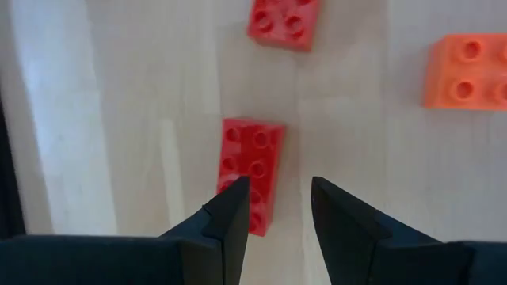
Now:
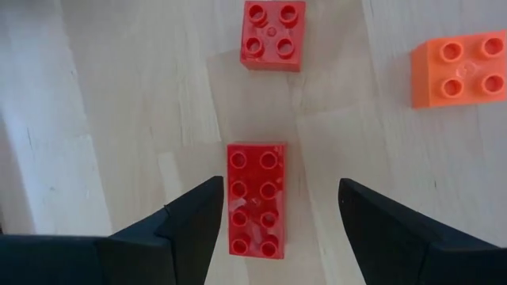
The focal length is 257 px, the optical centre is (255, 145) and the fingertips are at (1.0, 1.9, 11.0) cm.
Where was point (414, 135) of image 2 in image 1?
[418, 135]
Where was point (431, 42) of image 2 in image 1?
[450, 38]
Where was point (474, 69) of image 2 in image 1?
[492, 73]
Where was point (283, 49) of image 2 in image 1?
[293, 27]
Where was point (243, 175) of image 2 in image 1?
[235, 151]
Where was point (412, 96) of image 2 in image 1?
[423, 94]
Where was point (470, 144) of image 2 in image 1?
[476, 152]
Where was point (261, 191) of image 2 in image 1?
[250, 169]
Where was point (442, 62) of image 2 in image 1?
[458, 61]
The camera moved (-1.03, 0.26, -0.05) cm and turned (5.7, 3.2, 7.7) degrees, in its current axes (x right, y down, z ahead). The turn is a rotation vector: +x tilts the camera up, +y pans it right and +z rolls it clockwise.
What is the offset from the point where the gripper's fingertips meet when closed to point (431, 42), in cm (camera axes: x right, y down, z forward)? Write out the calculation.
In image 1: (450, 38)
Lens distortion: small
With the camera's turn undone = (450, 38) rotated by (-5.7, -3.2, -7.7) degrees = (408, 48)
Parallax in x = 408 − 431 = -23 px
Pixels from centre = 408 − 255 = 153 px
Depth = (focal length × move right − pixels from centre × move ahead) ÷ parallax = (257 × (-1.03) − 153 × (-0.05)) ÷ (-23) = (-264.71 − (-7.65)) ÷ (-23) = -257.06 ÷ (-23) = 11.2 cm
Right of the camera = (x − centre x) × depth ÷ focal length = (431 − 255) × 11.2 ÷ 257 = 7.7 cm
Down from the camera = (y − centre y) × depth ÷ focal length = (42 − 145) × 11.2 ÷ 257 = -4.5 cm
Offset = (right, down, depth) − fingertips = (7.7, -4.5, 11.2) − (1.0, 1.9, 11.0) = (6.7, -6.4, 0.2) cm
Between the fingers? no
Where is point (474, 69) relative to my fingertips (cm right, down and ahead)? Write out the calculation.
In image 1: (492, 73)
Lens distortion: small
With the camera's turn undone = (492, 73) rotated by (-5.7, -3.2, -7.7) degrees = (452, 75)
Parallax in x = 452 − 474 = -22 px
Pixels from centre = 452 − 255 = 197 px
Depth = (focal length × move right − pixels from centre × move ahead) ÷ parallax = (257 × (-1.03) − 197 × (-0.05)) ÷ (-22) = (-264.71 − (-9.85)) ÷ (-22) = -254.86 ÷ (-22) = 11.6 cm
Right of the camera = (x − centre x) × depth ÷ focal length = (474 − 255) × 11.6 ÷ 257 = 9.9 cm
Down from the camera = (y − centre y) × depth ÷ focal length = (69 − 145) × 11.6 ÷ 257 = -3.4 cm
Offset = (right, down, depth) − fingertips = (9.9, -3.4, 11.6) − (1.0, 1.9, 11.0) = (8.9, -5.3, 0.6) cm
Between the fingers? no
